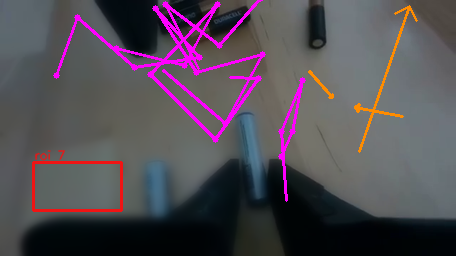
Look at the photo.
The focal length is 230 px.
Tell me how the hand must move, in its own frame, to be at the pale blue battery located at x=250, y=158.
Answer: left 0.002 m / up 0.009 m / back 0.007 m
